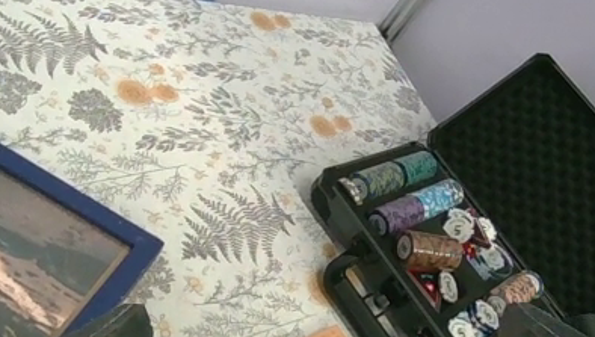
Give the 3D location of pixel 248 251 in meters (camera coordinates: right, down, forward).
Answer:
(-0.052, 0.091, 0.705)

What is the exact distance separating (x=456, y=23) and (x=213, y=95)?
481 mm

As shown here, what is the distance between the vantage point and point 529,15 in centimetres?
99.5

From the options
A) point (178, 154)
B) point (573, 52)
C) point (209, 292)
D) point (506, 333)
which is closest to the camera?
point (506, 333)

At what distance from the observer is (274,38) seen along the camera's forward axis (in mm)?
983

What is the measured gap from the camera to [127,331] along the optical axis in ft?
0.425

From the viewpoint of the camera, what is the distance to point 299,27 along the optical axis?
3.403 ft

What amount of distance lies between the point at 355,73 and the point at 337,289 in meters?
0.431

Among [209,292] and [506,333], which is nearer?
[506,333]

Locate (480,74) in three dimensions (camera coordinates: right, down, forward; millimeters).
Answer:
(303, -153, 1068)

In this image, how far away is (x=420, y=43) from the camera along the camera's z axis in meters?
1.165

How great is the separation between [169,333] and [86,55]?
354 mm

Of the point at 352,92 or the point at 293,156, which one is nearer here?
the point at 293,156

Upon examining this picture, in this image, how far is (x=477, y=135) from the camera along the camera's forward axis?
2.936 feet

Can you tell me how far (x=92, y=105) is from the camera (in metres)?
0.732

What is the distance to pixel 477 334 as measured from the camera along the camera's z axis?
0.726 metres

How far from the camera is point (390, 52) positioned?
1.130 meters

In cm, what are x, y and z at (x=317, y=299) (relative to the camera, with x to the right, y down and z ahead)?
(2.3, 14.6, 70.9)

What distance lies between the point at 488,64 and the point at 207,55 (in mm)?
464

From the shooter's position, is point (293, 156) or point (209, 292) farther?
point (293, 156)

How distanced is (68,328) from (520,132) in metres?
0.626

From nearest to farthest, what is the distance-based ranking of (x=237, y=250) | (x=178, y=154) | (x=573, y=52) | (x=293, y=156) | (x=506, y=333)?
(x=506, y=333), (x=237, y=250), (x=178, y=154), (x=293, y=156), (x=573, y=52)

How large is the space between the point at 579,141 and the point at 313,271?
0.411 meters
